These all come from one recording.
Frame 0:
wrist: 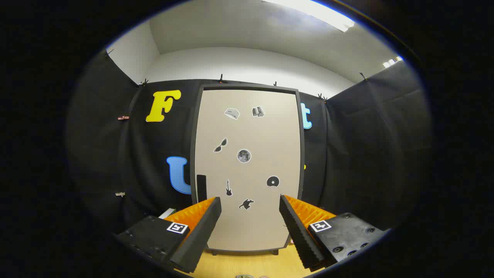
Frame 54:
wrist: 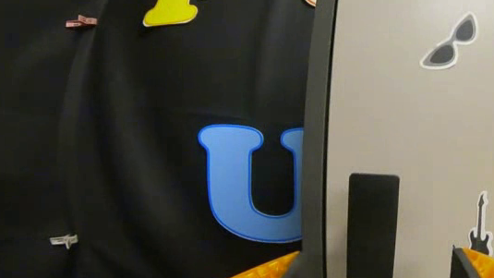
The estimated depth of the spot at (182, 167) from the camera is 74.4 cm.
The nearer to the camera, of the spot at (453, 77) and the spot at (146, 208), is the spot at (453, 77).
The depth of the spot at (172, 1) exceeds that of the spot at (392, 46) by 59.6 cm.
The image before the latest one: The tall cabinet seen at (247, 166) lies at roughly 38.0 cm from the camera.
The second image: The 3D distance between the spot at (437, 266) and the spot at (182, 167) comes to 64.8 cm.
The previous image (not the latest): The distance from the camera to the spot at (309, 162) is 105.3 cm.
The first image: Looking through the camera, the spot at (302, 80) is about 127.6 cm away.
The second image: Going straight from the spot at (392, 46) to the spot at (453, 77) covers 4.8 cm.
